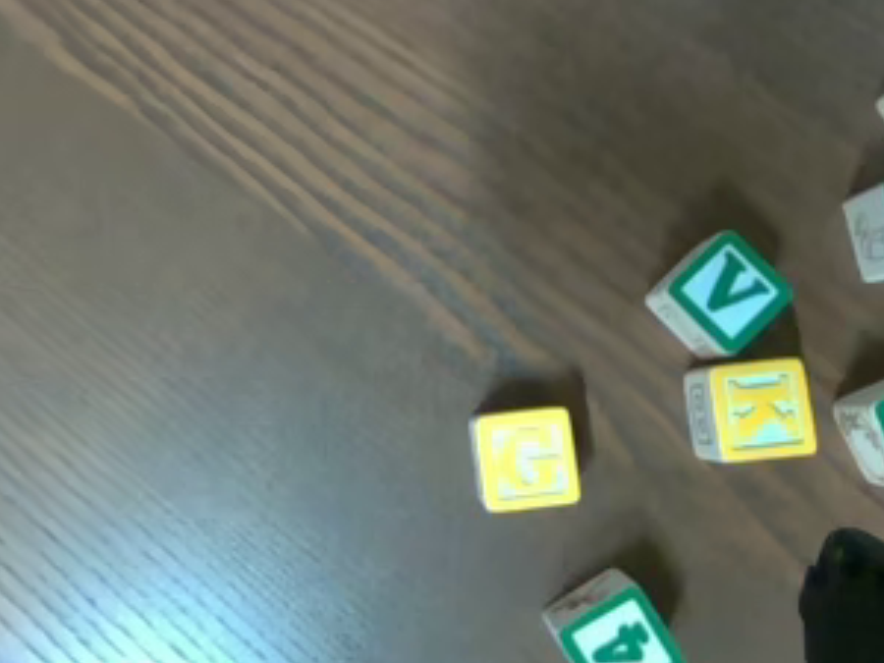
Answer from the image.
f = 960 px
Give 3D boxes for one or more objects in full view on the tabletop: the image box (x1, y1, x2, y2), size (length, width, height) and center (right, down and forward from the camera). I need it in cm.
yellow letter block: [687, 359, 816, 463]; [3.3, 3.0, 3.0]; [9.9, 2.6, 33.4] cm
green letter block: [648, 233, 790, 359]; [3.3, 3.2, 3.0]; [9.0, -1.1, 33.6] cm

